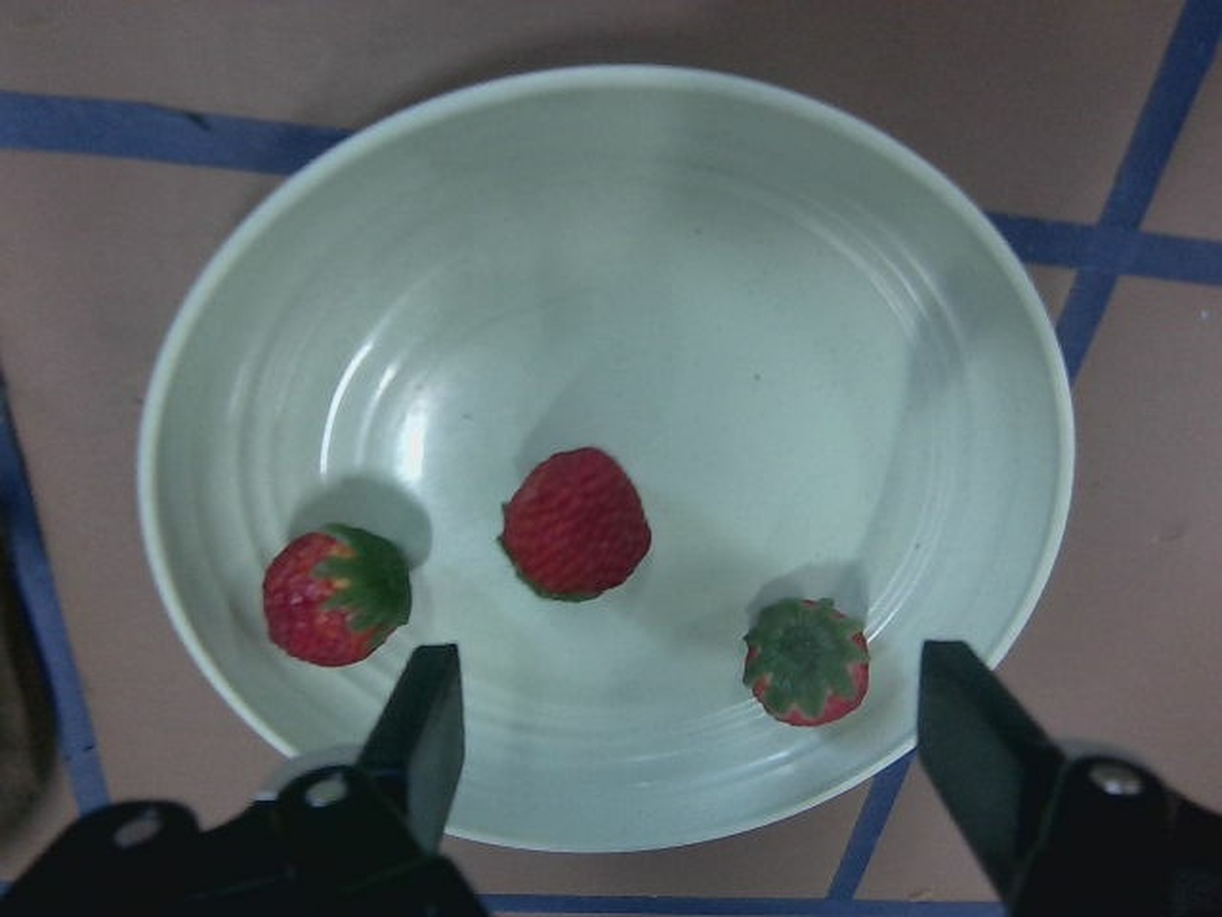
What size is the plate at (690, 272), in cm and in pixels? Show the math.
Real size ~ 18.8 cm
Edges: (140, 459), (1072, 459)
Size in pixels = 1072 - 140 = 932 px
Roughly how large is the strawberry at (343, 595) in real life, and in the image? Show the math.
Real size ~ 3.1 cm
Edges: (264, 595), (409, 595)
Size in pixels = 409 - 264 = 145 px
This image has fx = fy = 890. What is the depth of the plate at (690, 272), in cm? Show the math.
Depth = focal length * real size / size in pixels = 890 * 18.8 / 932 = 18.0 cm
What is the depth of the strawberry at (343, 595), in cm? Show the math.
Depth = focal length * real size / size in pixels = 890 * 3.1 / 145 = 19.0 cm
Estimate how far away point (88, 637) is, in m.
0.23
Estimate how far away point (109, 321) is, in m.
0.18
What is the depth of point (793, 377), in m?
0.20
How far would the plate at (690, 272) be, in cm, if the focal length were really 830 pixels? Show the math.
Depth = focal length * real size / size in pixels = 830 * 18.8 / 932 = 16.7 cm
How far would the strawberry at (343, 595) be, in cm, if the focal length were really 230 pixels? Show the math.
Depth = focal length * real size / size in pixels = 230 * 3.1 / 145 = 4.9 cm
